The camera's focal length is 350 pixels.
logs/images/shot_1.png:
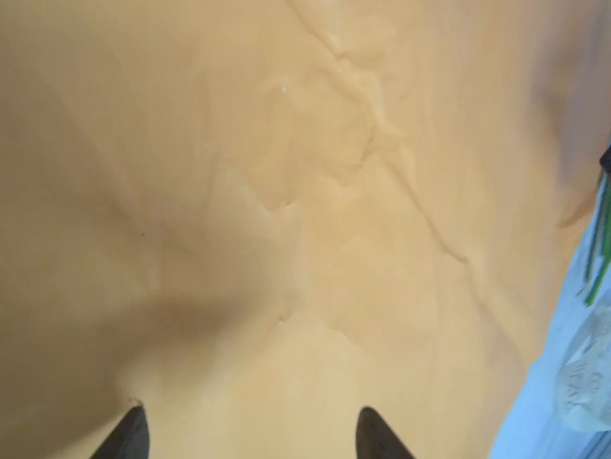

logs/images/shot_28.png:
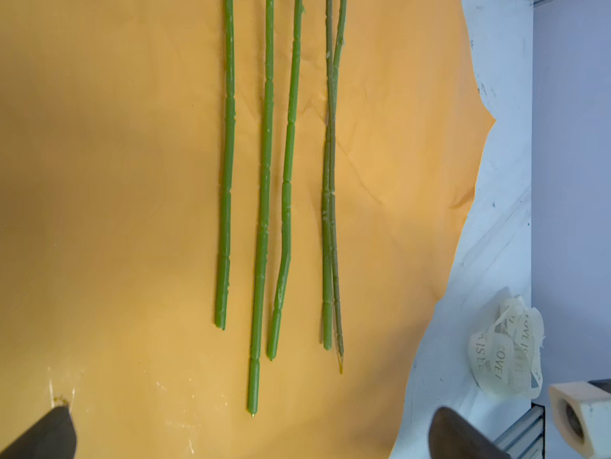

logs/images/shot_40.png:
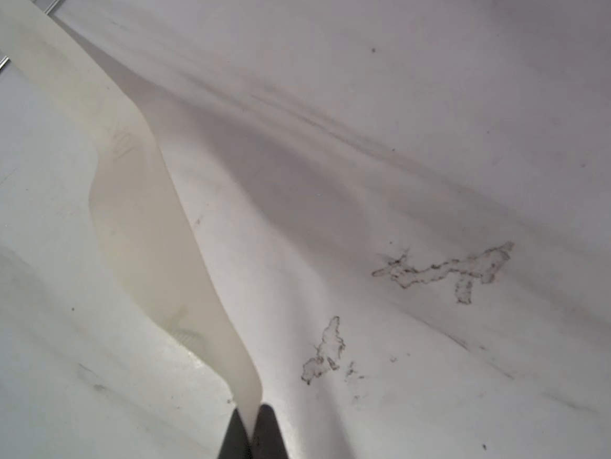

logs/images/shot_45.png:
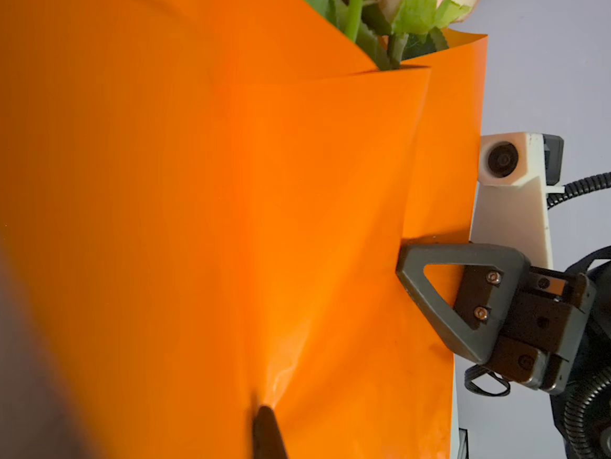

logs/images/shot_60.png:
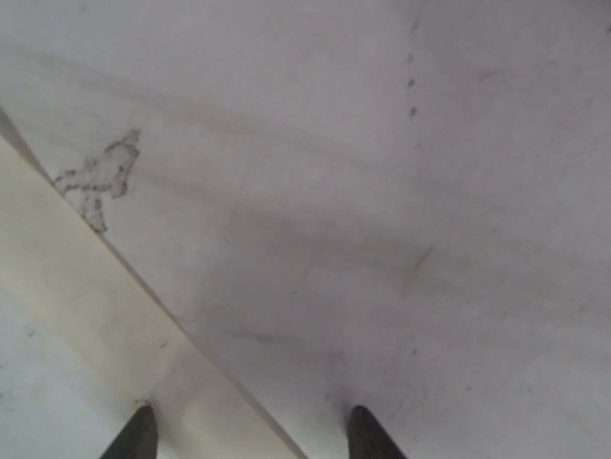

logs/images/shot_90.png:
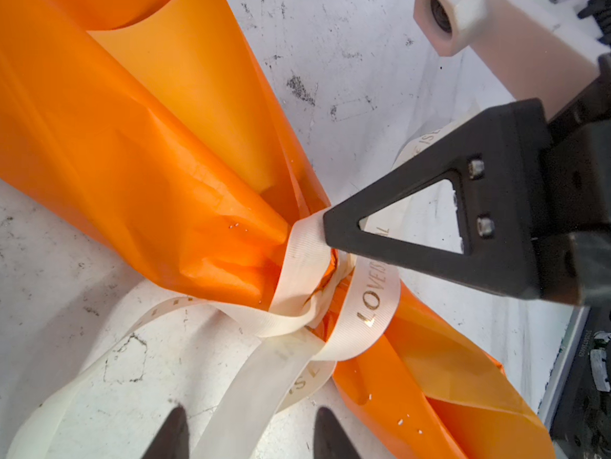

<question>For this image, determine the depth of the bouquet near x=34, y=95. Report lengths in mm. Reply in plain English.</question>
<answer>It's roughly 113 mm from the lens.</answer>
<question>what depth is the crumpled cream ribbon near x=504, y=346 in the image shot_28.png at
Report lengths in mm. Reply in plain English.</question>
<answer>Close to 509 mm.</answer>
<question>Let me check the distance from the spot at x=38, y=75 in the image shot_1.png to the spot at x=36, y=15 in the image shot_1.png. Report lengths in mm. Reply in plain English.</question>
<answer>Straight line: 12 mm.</answer>
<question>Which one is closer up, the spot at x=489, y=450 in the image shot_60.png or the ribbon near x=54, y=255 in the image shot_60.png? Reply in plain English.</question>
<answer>The ribbon near x=54, y=255 in the image shot_60.png is the nearer one.</answer>
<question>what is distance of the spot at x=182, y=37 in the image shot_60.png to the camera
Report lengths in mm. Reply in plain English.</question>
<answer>The depth is 77 mm.</answer>
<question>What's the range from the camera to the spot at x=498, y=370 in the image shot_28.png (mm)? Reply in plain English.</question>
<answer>Around 499 mm.</answer>
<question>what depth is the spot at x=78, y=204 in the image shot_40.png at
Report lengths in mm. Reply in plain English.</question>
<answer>Estimated at 143 mm.</answer>
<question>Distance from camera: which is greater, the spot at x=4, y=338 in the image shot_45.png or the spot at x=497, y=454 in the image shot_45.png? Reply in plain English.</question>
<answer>I think the spot at x=497, y=454 in the image shot_45.png.</answer>
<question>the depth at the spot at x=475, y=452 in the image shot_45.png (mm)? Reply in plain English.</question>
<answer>700 mm, roughly.</answer>
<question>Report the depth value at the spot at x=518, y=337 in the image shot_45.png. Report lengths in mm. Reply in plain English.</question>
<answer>Roughly 222 mm.</answer>
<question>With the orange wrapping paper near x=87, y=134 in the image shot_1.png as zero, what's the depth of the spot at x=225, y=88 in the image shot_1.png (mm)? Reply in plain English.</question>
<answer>It's 22 mm farther away.</answer>
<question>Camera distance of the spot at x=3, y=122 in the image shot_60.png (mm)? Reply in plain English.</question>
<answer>It's 74 mm away.</answer>
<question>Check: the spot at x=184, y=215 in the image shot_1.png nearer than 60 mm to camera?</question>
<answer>Nope.</answer>
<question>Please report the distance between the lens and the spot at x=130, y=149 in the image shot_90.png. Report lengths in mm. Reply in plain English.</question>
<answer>The camera is 130 mm from the spot at x=130, y=149 in the image shot_90.png.</answer>
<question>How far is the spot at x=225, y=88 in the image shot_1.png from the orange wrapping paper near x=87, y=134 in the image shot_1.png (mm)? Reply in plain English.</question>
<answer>Estimated: 41 mm.</answer>
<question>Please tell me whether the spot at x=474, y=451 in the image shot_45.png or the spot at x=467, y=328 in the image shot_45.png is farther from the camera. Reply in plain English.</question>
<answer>Probably the spot at x=474, y=451 in the image shot_45.png.</answer>
